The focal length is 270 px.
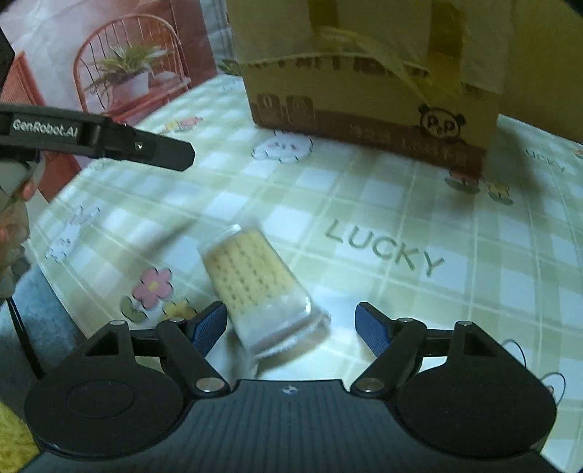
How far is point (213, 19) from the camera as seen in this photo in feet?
2.379

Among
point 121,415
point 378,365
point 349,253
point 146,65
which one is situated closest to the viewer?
point 121,415

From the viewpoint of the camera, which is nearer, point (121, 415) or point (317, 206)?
point (121, 415)

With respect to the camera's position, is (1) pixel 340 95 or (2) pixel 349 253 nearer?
(2) pixel 349 253

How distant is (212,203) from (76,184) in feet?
1.040

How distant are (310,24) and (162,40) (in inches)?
32.94

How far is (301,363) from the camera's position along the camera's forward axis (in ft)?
0.476

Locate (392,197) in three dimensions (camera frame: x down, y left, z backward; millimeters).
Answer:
(-36, -90, -219)

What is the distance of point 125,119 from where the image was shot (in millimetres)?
790

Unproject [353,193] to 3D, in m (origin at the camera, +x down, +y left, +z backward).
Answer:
(-0.040, -0.057, -0.228)

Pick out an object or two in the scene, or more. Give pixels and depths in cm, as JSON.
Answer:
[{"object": "checked tablecloth", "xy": [383, 204], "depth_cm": 21.5}, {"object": "cardboard box", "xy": [364, 73], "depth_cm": 20.6}]

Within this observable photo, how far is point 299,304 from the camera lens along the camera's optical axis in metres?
0.147

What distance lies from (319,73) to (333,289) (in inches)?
7.97

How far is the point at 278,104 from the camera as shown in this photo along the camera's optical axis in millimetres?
286

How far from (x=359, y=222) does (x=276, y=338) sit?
112mm

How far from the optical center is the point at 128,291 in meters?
0.196

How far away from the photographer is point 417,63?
170 mm

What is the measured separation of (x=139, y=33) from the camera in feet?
2.020
